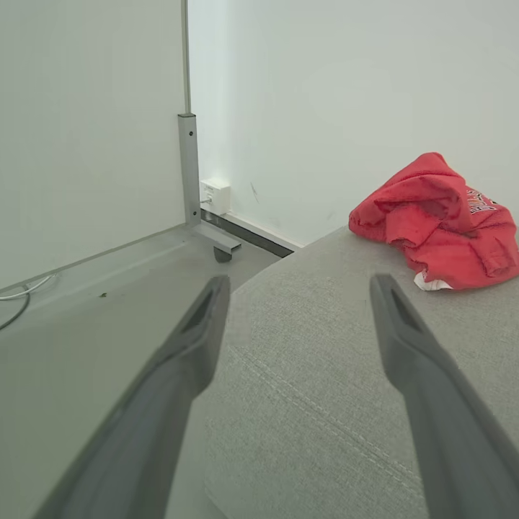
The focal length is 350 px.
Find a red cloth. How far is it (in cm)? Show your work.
Position in the image: (427, 215)
Endpoints: (385, 184), (504, 281)
Apparent span = √((504 - 385)² + (281 - 184)²) = 154 px
True span ≈ 16.3 cm
Distance = focal length × true span / apparent span = 350 × 16.3 / 154 = 37.0 cm
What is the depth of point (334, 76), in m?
0.776
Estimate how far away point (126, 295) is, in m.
0.870
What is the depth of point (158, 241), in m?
1.058
